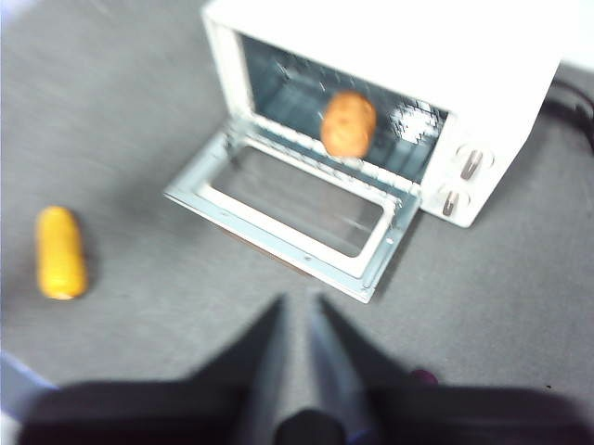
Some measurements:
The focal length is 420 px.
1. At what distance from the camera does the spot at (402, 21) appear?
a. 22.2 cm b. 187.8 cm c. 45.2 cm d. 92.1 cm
c. 45.2 cm
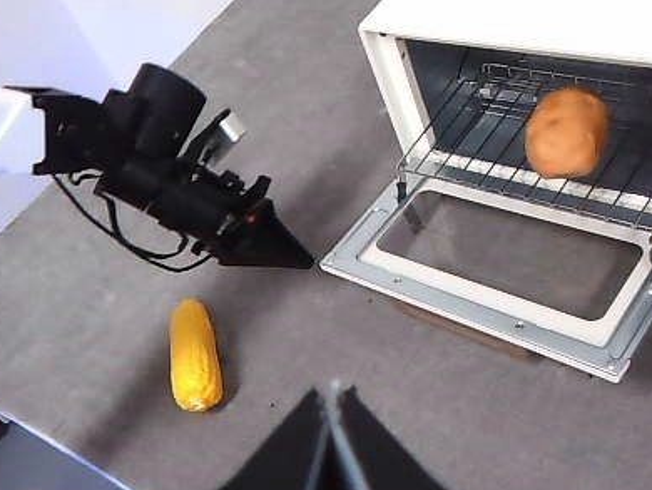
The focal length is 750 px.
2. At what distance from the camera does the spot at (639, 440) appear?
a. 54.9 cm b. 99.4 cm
a. 54.9 cm
